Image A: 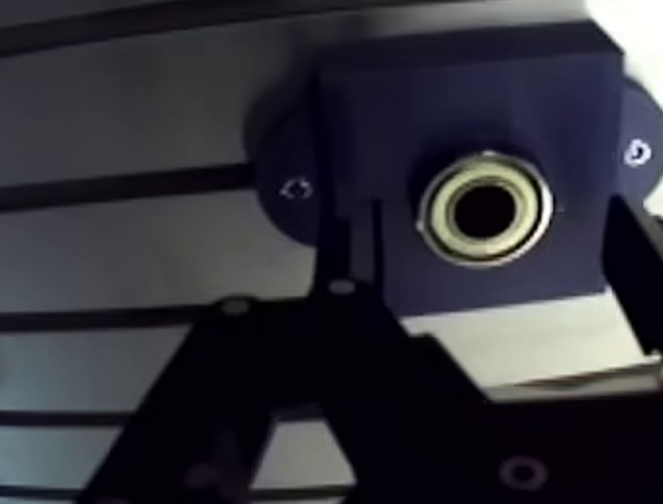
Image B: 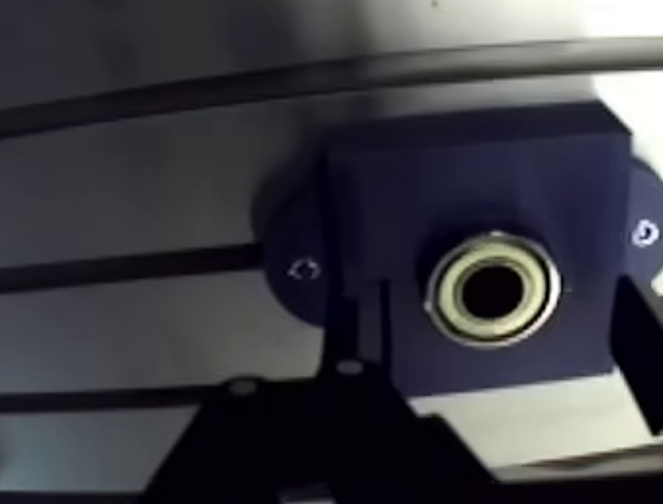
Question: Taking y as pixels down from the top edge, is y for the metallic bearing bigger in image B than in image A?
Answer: yes

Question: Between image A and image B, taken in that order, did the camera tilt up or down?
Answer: up

